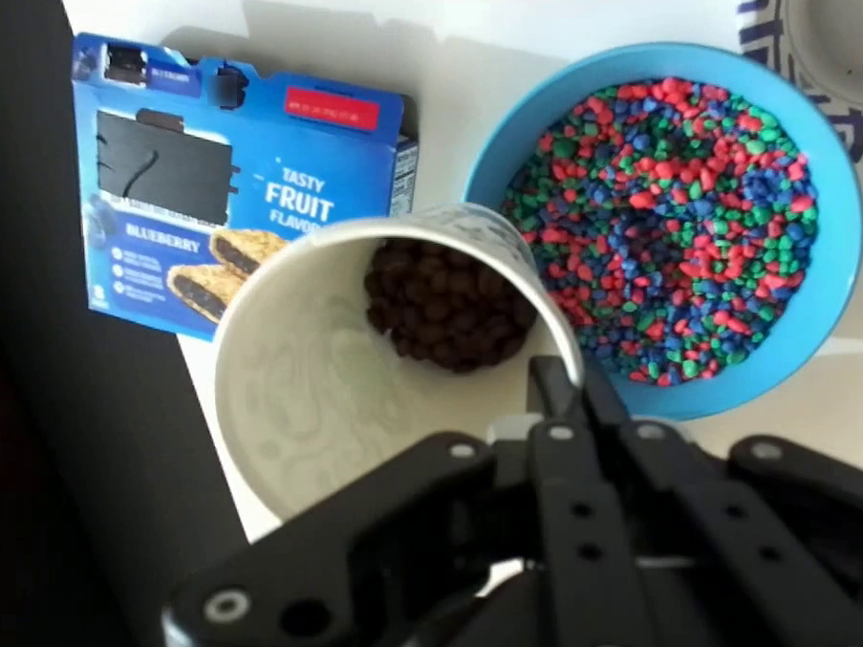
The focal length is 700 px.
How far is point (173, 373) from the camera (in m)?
0.98
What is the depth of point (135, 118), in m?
0.40
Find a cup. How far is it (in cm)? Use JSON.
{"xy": [329, 404], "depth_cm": 20.6}
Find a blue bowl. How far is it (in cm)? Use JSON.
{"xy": [656, 60], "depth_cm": 29.9}
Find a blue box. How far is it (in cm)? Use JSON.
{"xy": [235, 158], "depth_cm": 38.7}
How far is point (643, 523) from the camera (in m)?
0.12
